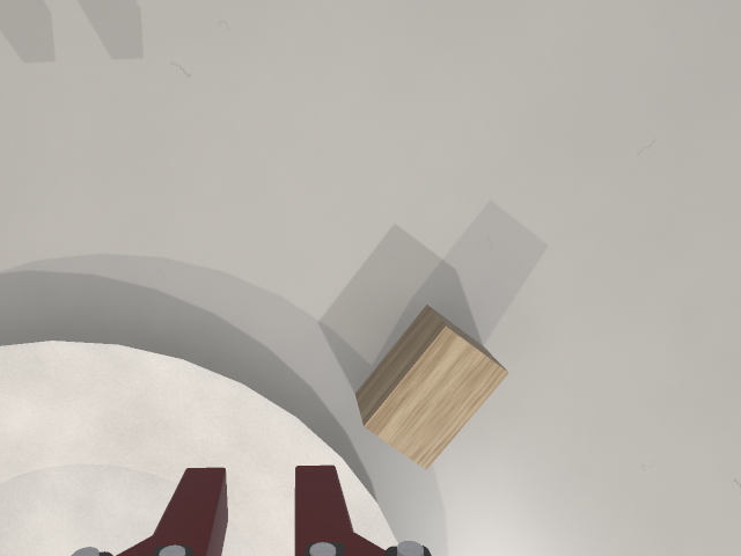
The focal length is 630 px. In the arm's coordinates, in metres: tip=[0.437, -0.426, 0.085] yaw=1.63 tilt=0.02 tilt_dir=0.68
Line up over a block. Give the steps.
Block: at (427, 387)
Spot straight below the gripper: (272, 355)
Error right in the picture: about 0.054 m
Error up in the picture: about -0.003 m
Picture right, in the arm's axes = (cos(yaw), sin(yaw)) = (cos(1.63), sin(1.63)) = (-0.059, 0.998)
Picture up, in the arm's axes = (-sin(yaw), cos(yaw)) = (-0.998, -0.059)
Move = error right * picture right + error up * picture up = 0.054 * (-0.059, 0.998) + (-0.003) * (-0.998, -0.059) = (0.000, 0.054) m
Goal = tip + move = (0.437, -0.426) + (0.000, 0.054) = (0.437, -0.372) m
Length of the move = sqrt(0.000^2 + 0.054^2) = 0.054 m
Already lined up (within 0.02 m)? 0.054 >= 0.02, so no
